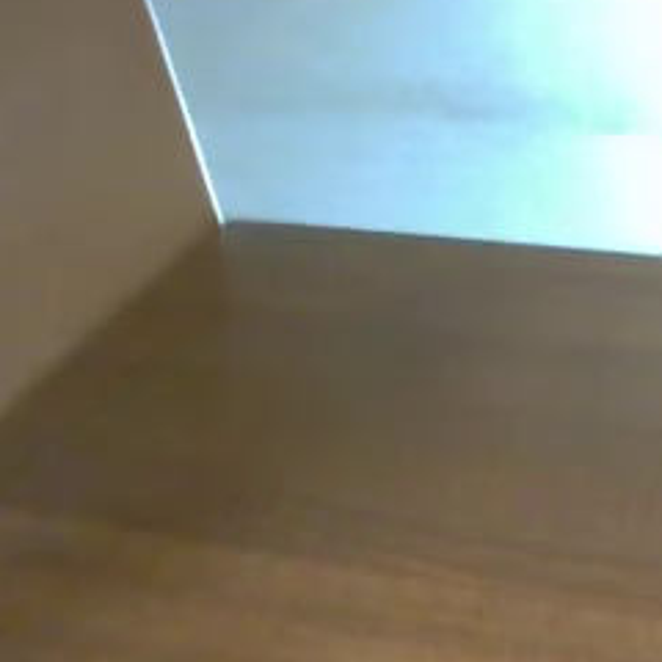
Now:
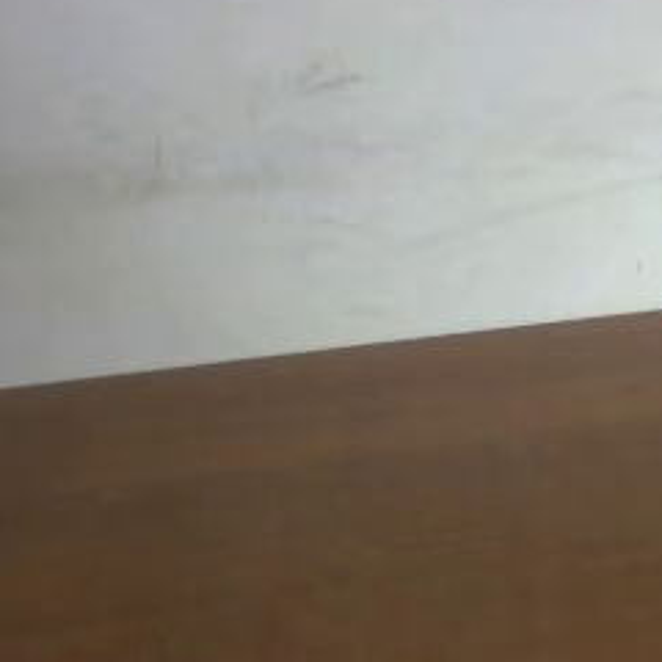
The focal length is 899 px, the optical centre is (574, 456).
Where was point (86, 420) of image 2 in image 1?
[531, 278]
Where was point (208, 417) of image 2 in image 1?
[614, 296]
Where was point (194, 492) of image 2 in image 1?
[609, 352]
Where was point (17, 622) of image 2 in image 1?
[510, 412]
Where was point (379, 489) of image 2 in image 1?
out of view
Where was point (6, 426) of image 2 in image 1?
[479, 269]
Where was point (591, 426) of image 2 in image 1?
out of view
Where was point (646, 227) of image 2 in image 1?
out of view
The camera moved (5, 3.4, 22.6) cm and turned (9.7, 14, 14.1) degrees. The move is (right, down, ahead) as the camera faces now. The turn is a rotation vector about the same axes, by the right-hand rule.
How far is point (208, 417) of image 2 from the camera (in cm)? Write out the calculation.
In image 1: (614, 296)
Lens distortion: small
Corrected for the turn = (614, 296) rotated by (-9.7, -14, -14.1) degrees = (373, 470)
Parallax in x = 373 - 208 = 165 px
Pixels from centre = 373 - 574 = -201 px
Depth = (focal length * move right - pixels from centre * move ahead) / parallax = (899 * 5 - (-201) * 22.6) / 165 = (4495 - (-4542.6)) / 165 = 9037.6 / 165 = 54.8 cm
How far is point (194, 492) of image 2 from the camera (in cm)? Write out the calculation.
In image 1: (609, 352)
Lens distortion: small
Corrected for the turn = (609, 352) rotated by (-9.7, -14, -14.1) degrees = (381, 525)
Parallax in x = 381 - 194 = 187 px
Pixels from centre = 381 - 574 = -193 px
Depth = (focal length * move right - pixels from centre * move ahead) / parallax = (899 * 5 - (-193) * 22.6) / 187 = (4495 - (-4361.8)) / 187 = 8856.8 / 187 = 47.4 cm
